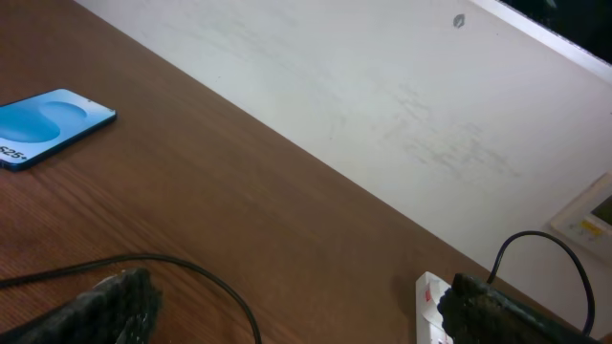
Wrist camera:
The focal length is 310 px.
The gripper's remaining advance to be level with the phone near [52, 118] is 262 mm.
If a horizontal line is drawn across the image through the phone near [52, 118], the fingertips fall below it.
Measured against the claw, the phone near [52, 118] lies left.
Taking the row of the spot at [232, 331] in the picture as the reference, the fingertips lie above it.
